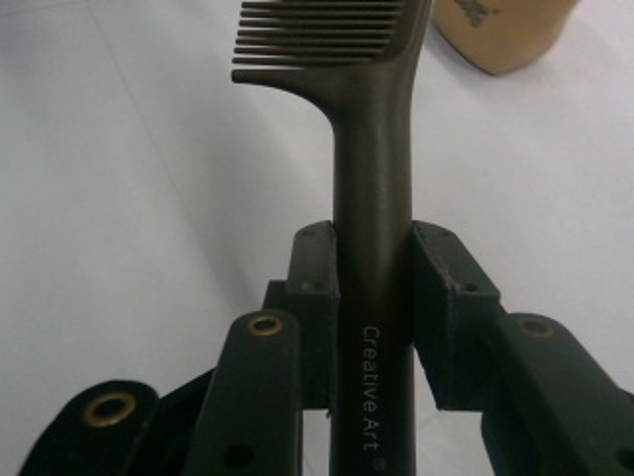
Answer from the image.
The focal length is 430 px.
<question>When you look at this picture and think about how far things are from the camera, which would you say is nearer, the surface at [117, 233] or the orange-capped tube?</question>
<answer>Orange-capped tube not visible.</answer>
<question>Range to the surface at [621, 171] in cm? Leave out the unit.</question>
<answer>24.6</answer>
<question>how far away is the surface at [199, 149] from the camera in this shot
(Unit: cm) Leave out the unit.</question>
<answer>22.6</answer>
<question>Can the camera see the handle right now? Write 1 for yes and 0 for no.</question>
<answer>1</answer>
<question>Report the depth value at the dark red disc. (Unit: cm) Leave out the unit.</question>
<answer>Not in frame.</answer>
